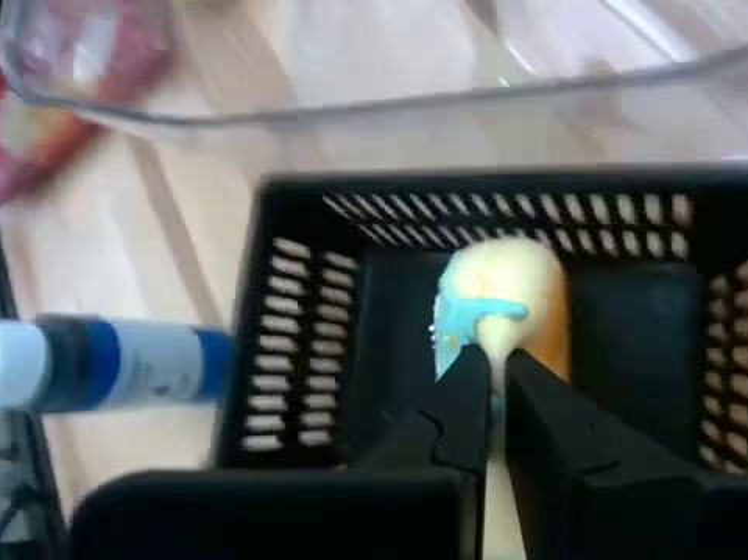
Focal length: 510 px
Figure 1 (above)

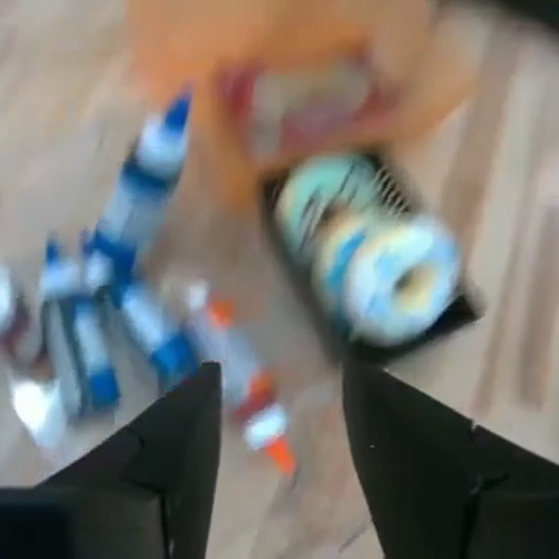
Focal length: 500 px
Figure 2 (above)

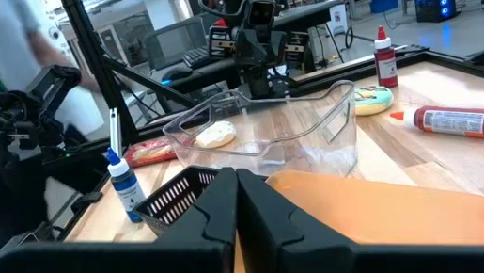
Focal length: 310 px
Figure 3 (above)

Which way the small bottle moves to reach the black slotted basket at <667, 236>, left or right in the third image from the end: right.
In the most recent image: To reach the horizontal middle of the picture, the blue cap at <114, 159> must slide right.
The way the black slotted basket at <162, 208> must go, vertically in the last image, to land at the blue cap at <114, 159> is up.
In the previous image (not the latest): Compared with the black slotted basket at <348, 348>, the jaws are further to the left in the image.
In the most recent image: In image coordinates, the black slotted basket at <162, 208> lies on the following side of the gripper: left.
